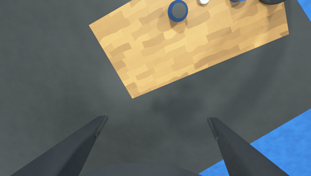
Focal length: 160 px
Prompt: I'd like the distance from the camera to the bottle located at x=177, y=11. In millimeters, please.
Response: The depth is 343 millimeters.

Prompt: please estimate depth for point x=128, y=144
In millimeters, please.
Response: Roughly 661 millimeters from the viewpoint.

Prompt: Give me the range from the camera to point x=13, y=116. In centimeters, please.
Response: 64.2 centimeters, roughly.

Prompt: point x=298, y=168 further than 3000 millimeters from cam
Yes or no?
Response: No

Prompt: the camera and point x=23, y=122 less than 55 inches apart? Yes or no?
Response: Yes

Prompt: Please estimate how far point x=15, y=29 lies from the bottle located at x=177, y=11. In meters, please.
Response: Best guess: 0.513 meters.

